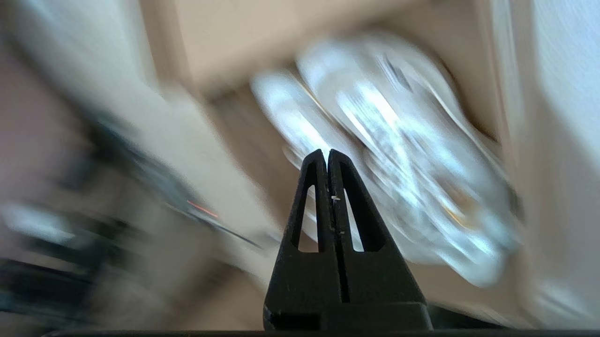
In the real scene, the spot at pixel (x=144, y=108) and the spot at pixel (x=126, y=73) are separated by 9.1cm, point to point.
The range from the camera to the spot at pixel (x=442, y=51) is 27.5cm.
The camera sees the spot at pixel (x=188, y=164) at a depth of 80.7cm.
